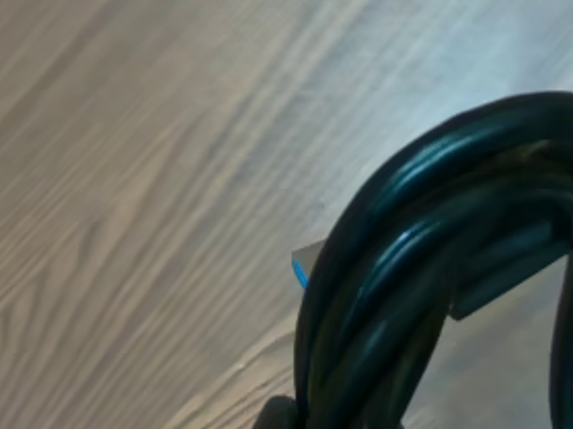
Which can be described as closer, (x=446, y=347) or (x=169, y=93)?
(x=446, y=347)

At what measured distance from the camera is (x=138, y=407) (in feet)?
1.312

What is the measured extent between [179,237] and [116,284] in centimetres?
5.0

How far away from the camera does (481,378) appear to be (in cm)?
33.7

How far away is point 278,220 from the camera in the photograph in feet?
1.219

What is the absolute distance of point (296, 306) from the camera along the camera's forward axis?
368mm

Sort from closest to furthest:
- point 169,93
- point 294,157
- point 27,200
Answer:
point 294,157
point 169,93
point 27,200

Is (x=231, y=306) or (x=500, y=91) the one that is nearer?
(x=500, y=91)

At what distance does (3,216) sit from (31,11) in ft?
0.421

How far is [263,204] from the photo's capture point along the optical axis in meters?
0.374

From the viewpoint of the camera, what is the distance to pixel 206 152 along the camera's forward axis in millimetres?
385

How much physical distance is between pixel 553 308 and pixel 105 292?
0.253m

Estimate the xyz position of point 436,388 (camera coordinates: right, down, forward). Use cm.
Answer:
(7.9, 9.1, 34.4)

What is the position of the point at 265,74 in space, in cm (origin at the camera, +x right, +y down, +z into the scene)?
(-1.1, -7.8, 37.3)

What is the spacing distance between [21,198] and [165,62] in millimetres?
125

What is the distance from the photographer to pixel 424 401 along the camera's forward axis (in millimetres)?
346

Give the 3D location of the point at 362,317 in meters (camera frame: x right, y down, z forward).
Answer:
(0.010, 0.013, 0.083)

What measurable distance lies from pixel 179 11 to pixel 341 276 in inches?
13.24

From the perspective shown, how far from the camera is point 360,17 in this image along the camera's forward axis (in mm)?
356

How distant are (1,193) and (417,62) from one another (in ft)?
0.880

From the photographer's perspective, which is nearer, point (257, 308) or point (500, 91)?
point (500, 91)

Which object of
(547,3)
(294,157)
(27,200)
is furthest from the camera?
(27,200)

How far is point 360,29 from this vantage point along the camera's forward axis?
35.6 centimetres
